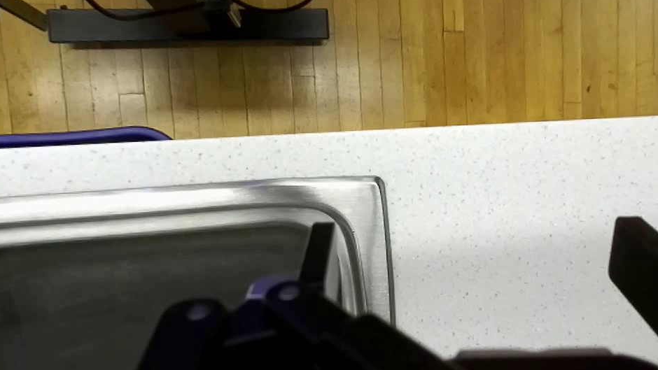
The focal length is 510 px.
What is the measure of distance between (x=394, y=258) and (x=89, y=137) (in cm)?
63.9

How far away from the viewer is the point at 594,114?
144.2 cm

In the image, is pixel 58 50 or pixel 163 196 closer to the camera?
pixel 163 196

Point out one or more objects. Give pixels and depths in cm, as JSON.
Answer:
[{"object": "white counter", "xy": [498, 187], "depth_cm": 50.7}, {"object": "steel sink", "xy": [373, 216], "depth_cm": 48.4}]

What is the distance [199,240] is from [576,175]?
40.4 centimetres

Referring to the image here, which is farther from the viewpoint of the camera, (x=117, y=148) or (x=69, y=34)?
(x=69, y=34)

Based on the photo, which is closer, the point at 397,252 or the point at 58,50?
the point at 397,252

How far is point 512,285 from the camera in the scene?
20.42 inches

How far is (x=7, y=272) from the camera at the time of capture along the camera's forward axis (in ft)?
1.76

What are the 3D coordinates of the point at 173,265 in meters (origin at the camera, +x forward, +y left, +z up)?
(0.564, 0.164, -0.086)

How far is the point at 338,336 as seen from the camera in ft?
0.31

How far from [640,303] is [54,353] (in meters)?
0.58

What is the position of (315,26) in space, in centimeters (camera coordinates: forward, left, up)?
(124.2, 3.1, 38.1)

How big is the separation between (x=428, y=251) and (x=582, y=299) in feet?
0.61

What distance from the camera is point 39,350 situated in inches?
21.89

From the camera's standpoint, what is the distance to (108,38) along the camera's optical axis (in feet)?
3.93

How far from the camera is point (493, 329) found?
52.0 cm

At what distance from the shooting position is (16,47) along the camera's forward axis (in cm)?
127.3
